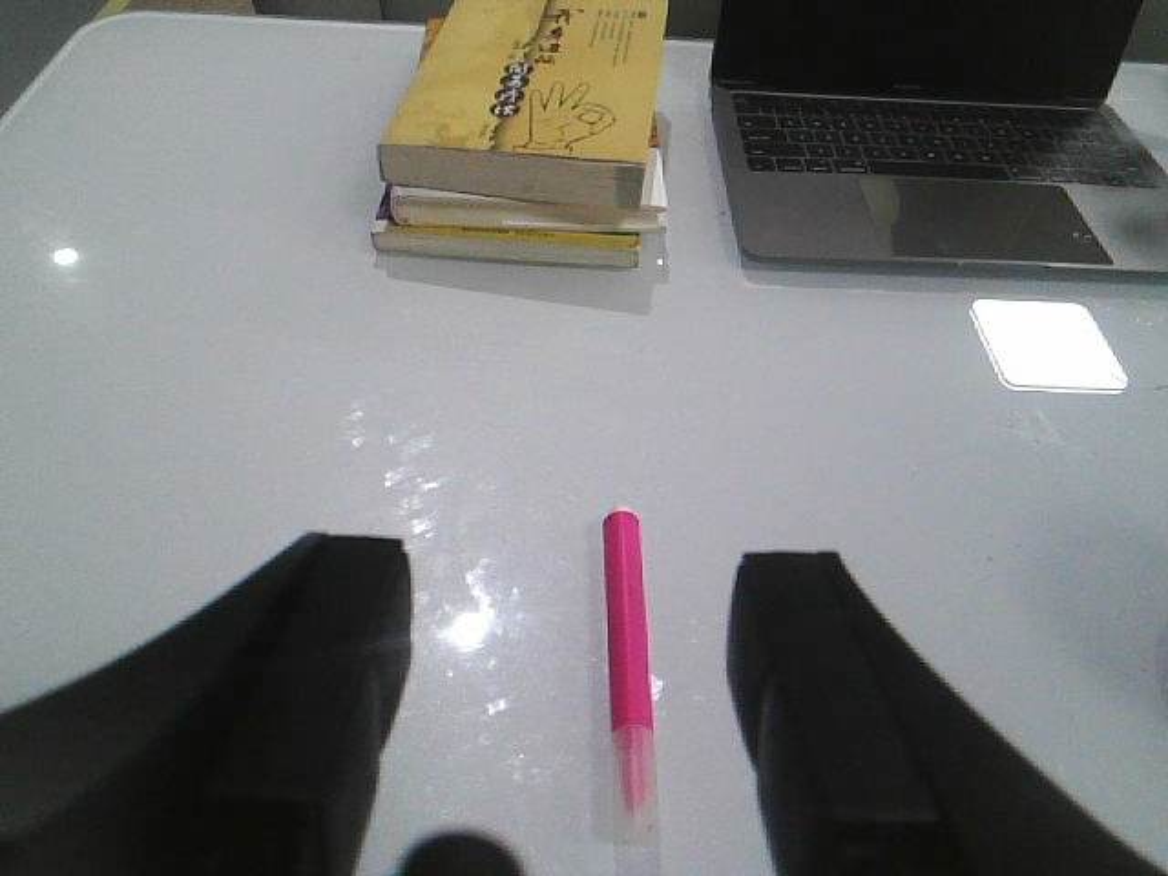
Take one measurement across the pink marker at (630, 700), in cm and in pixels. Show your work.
Actual span ≈ 12.4 cm
Edge pixels: (620, 509), (638, 837)
Span in the image = sqrt((638 - 620)^2 + (837 - 509)^2) = 328 px
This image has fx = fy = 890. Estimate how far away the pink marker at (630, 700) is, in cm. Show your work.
Depth = focal length * actual span / span in the image = 890 * 12.4 / 328 = 33.6 cm
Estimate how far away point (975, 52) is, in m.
0.657
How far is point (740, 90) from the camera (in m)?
0.662
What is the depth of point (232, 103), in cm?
62.6
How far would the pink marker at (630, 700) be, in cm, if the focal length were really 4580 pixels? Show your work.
Depth = focal length * actual span / span in the image = 4580 * 12.4 / 328 = 173.1 cm
